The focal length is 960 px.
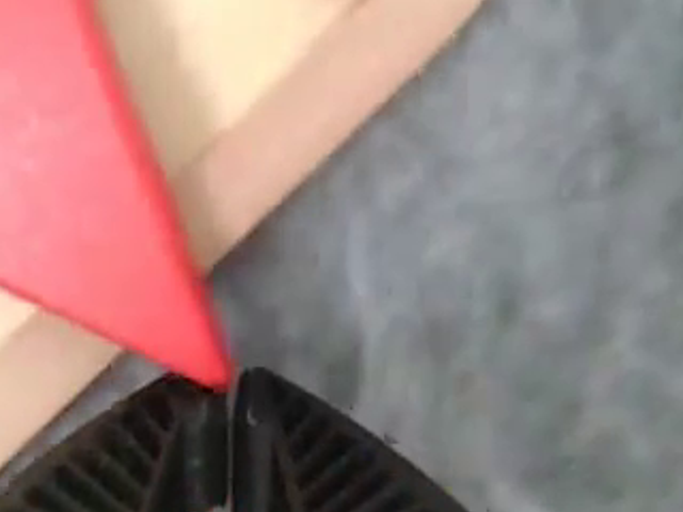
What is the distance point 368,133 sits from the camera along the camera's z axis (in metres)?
0.125

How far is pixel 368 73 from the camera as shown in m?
0.118

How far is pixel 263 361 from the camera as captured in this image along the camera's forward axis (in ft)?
0.423

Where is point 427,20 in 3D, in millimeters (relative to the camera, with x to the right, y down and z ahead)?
(10, -29, 116)

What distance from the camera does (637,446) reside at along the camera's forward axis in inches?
5.64

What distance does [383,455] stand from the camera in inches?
4.33

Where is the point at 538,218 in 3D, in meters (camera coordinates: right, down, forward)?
(0.027, -0.005, 0.132)

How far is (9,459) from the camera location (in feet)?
0.418

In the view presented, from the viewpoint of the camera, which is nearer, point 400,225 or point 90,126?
point 90,126

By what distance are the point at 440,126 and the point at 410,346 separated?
30 millimetres

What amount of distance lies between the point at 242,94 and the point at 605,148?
0.050 meters

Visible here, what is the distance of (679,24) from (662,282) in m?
0.036

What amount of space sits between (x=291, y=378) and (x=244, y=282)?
0.59 inches

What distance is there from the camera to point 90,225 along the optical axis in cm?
11.0

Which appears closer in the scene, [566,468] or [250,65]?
[250,65]

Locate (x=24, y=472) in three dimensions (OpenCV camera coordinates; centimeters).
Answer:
(-3.3, 2.2, 9.9)

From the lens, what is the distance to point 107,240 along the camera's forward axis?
4.35 inches

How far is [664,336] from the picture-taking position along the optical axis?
14.0 cm

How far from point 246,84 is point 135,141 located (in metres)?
0.017

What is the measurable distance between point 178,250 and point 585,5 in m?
0.062

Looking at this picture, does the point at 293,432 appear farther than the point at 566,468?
No
